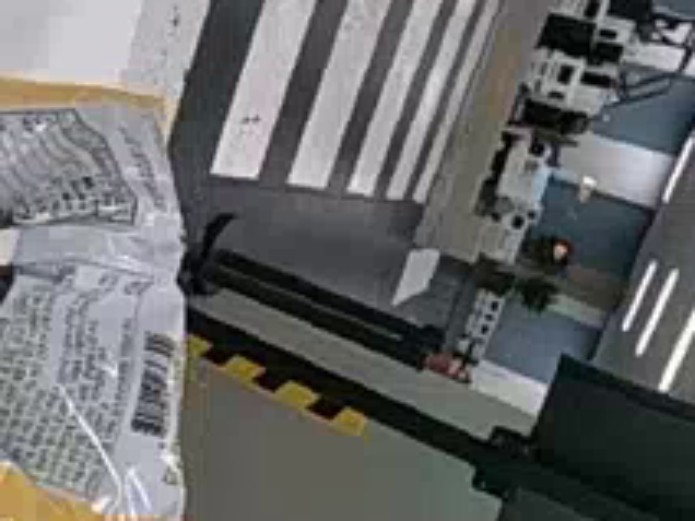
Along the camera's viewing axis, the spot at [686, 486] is 4.1ft out.
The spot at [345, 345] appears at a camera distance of 8.1ft.
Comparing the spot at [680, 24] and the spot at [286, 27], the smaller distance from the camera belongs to the spot at [286, 27].
